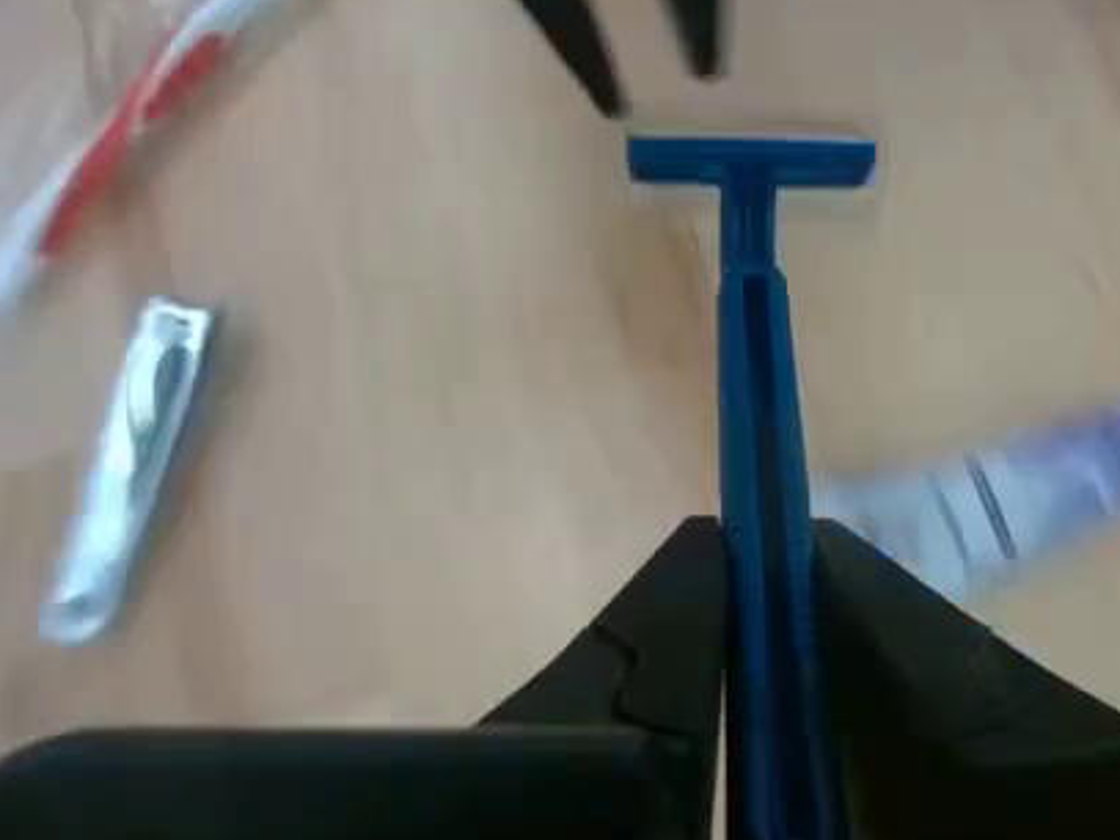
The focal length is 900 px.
real length of the metal clipper near column 108, row 461?
7.8 centimetres
Check whether the metal clipper near column 108, row 461 measures more than 3 centimetres from side to side.
no
I'm trying to figure out if the blue razor near column 755, row 370 or the red toothbrush near column 147, row 89 is closer to the camera. Which?
the blue razor
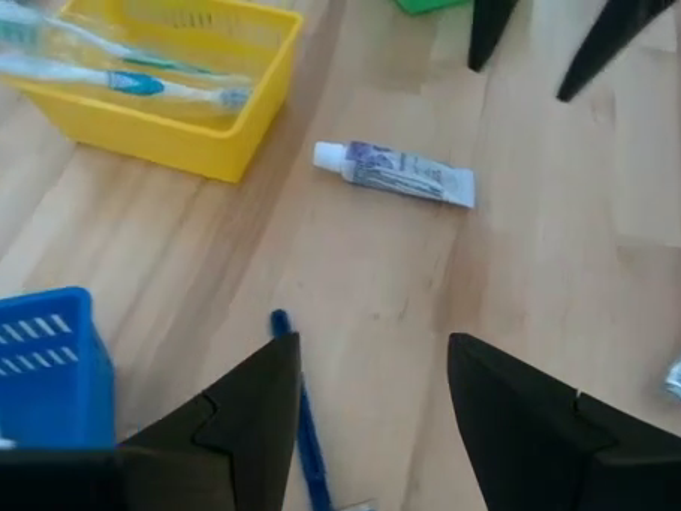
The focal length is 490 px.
real length of the white mini tube near column 397, row 171?
10.2 centimetres
Check whether the white mini tube near column 397, row 171 measures more than 5 centimetres from side to side.
no
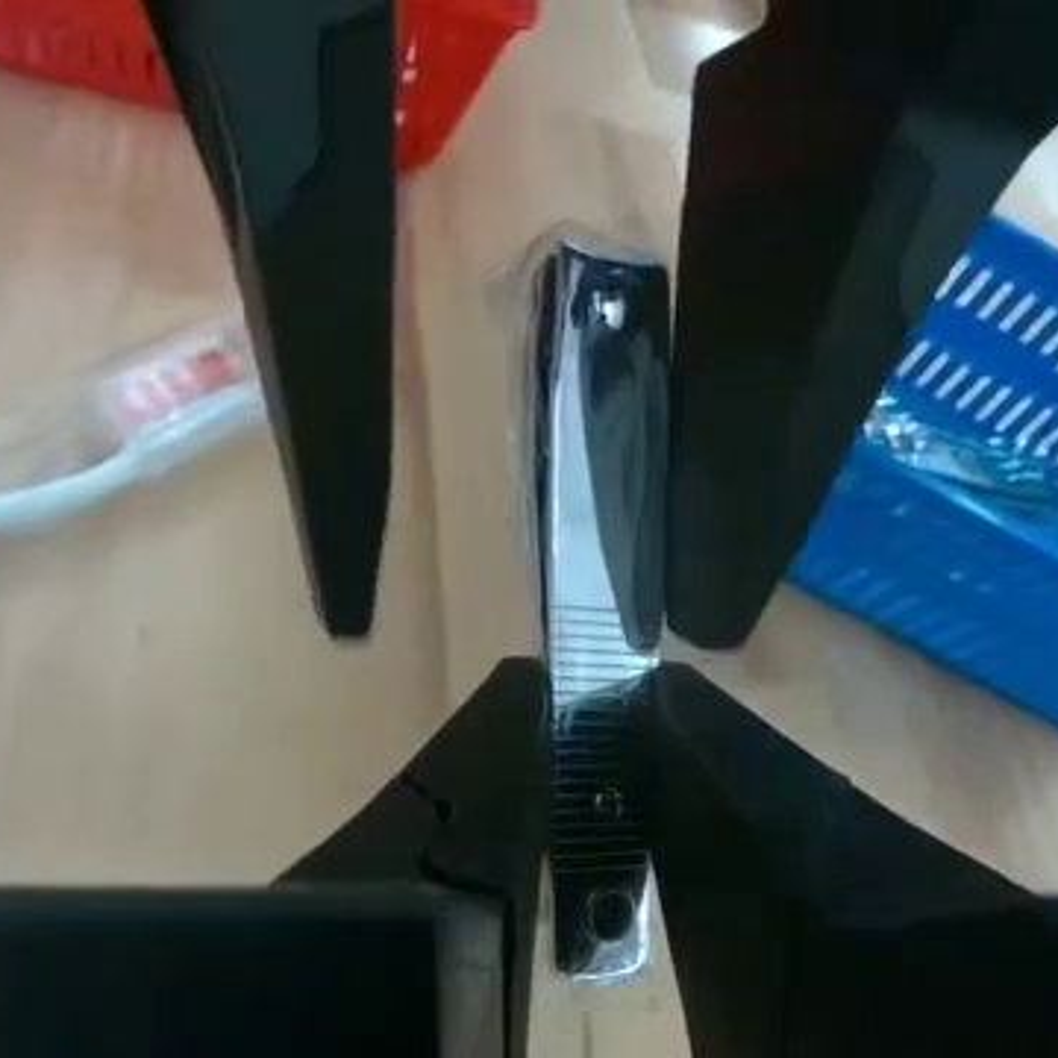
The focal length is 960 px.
real length of the silver nail clipper near column 598, row 468?
7.6 centimetres
